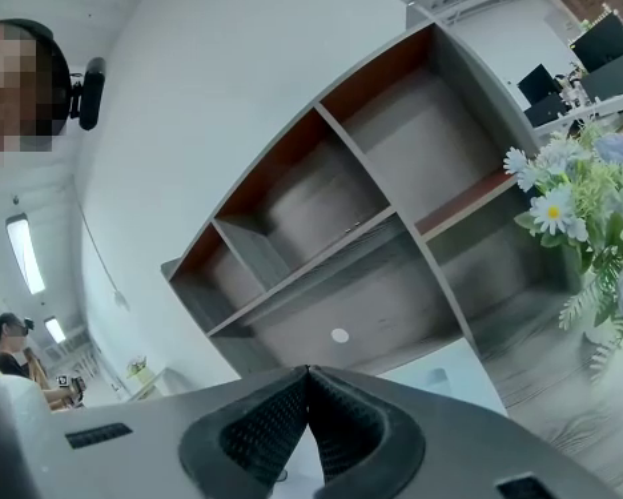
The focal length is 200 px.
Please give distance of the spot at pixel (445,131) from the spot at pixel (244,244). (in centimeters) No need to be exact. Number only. 50
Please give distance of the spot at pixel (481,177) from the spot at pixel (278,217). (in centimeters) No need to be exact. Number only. 48
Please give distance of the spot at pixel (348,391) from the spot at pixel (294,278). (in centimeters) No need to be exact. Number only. 32
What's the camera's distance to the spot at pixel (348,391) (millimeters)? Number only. 72
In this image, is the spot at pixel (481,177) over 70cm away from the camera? no
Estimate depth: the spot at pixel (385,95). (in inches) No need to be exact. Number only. 14
